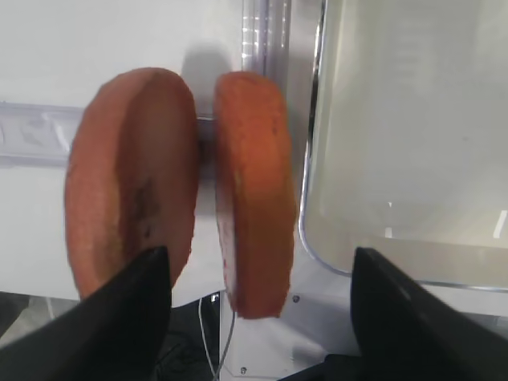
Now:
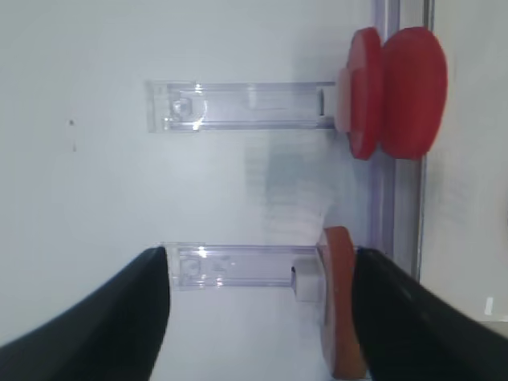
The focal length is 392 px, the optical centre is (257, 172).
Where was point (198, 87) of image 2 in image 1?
out of view
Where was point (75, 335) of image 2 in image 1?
on the gripper
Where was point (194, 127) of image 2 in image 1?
out of view
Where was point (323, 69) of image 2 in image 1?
out of view
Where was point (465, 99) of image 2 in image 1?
out of view
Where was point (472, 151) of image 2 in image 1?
out of view
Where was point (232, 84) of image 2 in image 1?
out of view
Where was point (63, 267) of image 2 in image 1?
out of view
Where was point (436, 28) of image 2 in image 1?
out of view
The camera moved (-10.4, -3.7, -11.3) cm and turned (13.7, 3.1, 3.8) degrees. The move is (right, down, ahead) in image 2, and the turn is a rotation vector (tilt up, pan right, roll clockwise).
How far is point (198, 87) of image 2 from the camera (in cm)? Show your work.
Same point in image 1: out of view, so can't triangulate
Depth by eye: about 29.8 cm
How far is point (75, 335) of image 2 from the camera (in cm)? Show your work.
Same point in image 1: it moves with the camera, so can't triangulate
Depth by eye: about 7.2 cm
